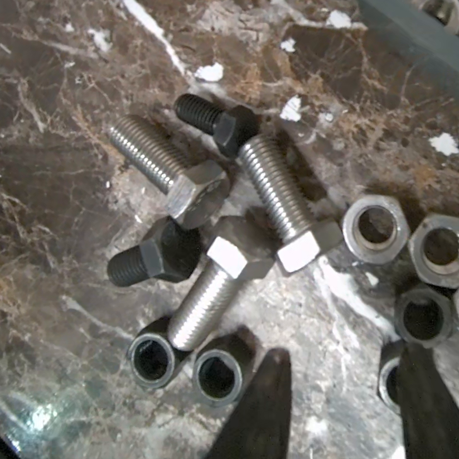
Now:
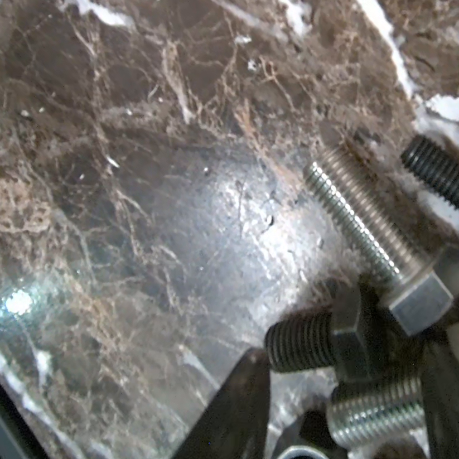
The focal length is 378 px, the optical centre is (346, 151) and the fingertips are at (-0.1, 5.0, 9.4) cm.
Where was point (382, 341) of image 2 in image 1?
[198, 249]
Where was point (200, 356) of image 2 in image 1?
[78, 300]
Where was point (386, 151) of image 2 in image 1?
[174, 113]
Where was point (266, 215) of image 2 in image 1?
[105, 182]
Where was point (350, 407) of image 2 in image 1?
[184, 304]
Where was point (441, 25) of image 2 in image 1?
[193, 20]
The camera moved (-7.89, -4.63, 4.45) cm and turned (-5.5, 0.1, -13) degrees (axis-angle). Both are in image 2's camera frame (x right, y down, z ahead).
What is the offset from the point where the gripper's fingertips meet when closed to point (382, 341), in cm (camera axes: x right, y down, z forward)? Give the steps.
In image 1: (198, 249)
Lens distortion: small
Corrected for the turn = (198, 249) rotated by (5.5, -0.1, 13) degrees = (186, 176)
Shift in x = 186 - 382 = -196 px
Pixels from centre = 186 - 346 = -160 px
Depth = (focal length * move right - pixels from centre * move ahead) / shift = (378 * (-7.89) - (-160) * 4.45) / (-196) = (-2982.42 - (-712)) / (-196) = -2270.42 / (-196) = 11.6 cm
Right of the camera ~ 1.1 cm
Down from the camera ~ 5.5 cm
From the fingertips = (right, down, depth) - fingertips = (1.1, 5.5, 11.6) - (-0.1, 5.0, 9.4) = (1.2, 0.5, 2.2) cm
Between the fingers? no
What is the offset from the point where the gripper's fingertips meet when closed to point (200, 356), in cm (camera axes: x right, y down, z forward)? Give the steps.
In image 1: (78, 300)
Lens distortion: small
Corrected for the turn = (78, 300) rotated by (5.5, -0.1, 13) degrees = (62, 198)
Shift in y = 198 - 356 = -158 px
Pixels from centre = 198 - 151 = 47 px
Depth = (focal length * move down - pixels from centre * move ahead) / shift = (378 * (-4.63) - 47 * 4.45) / (-158) = (-1750.14 - 209.15) / (-158) = -1959.29 / (-158) = 12.4 cm
Right of the camera ~ -4.8 cm
Down from the camera ~ 6.3 cm
From the fingertips = (right, down, depth) - fingertips = (-4.8, 6.3, 12.4) - (-0.1, 5.0, 9.4) = (-4.7, 1.3, 3.0) cm
Between the fingers? no
